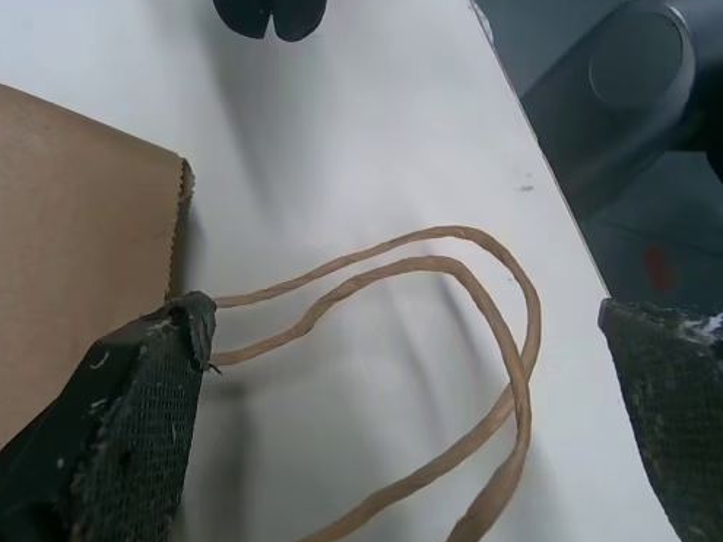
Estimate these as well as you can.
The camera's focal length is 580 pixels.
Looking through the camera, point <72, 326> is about 11 cm away.
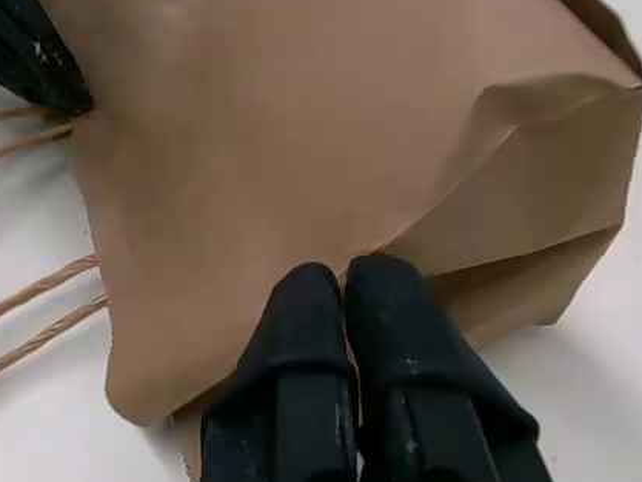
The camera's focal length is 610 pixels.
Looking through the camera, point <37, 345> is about 17 cm away.
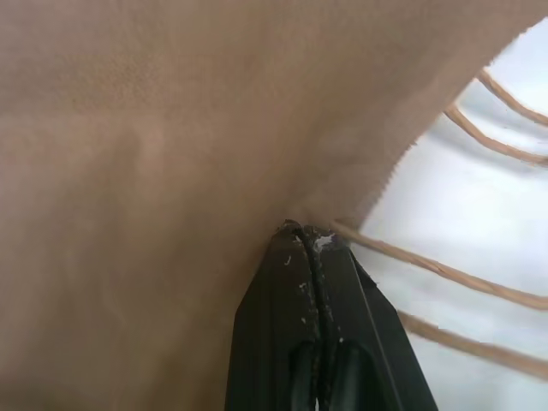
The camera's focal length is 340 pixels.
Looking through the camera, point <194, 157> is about 9 cm away.
